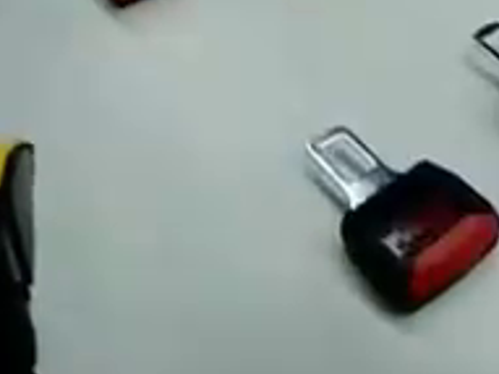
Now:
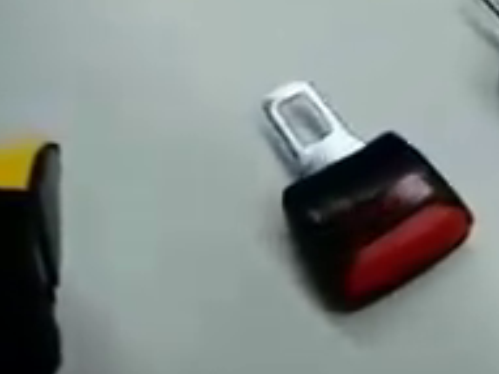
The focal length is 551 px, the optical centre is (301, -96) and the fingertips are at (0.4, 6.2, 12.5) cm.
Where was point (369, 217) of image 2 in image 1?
[419, 230]
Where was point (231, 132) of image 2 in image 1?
[274, 172]
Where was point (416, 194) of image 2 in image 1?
[456, 208]
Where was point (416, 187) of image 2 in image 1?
[455, 202]
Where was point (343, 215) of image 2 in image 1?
[395, 231]
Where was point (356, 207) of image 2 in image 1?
[406, 224]
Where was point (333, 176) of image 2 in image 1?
[381, 201]
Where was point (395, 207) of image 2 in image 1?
[440, 220]
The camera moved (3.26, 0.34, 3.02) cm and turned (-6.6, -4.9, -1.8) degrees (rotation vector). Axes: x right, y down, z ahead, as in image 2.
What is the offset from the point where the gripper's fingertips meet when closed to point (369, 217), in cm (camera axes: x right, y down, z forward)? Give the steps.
In image 1: (419, 230)
Lens distortion: too large to triangulate
Depth by eye ≈ 14.4 cm
Right of the camera ≈ 2.0 cm
Down from the camera ≈ 9.3 cm
From the fingertips = (right, down, depth) − fingertips = (2.0, 9.3, 14.4) − (0.4, 6.2, 12.5) = (1.6, 3.1, 1.9) cm
Is that point where the fingertips would close? no
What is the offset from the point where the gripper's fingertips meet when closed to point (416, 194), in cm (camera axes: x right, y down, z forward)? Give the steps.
In image 1: (456, 208)
Lens distortion: too large to triangulate
Depth by eye ≈ 14.8 cm
Right of the camera ≈ 3.5 cm
Down from the camera ≈ 8.8 cm
From the fingertips = (right, down, depth) − fingertips = (3.5, 8.8, 14.8) − (0.4, 6.2, 12.5) = (3.1, 2.6, 2.3) cm
Is that point where the fingertips would close? no
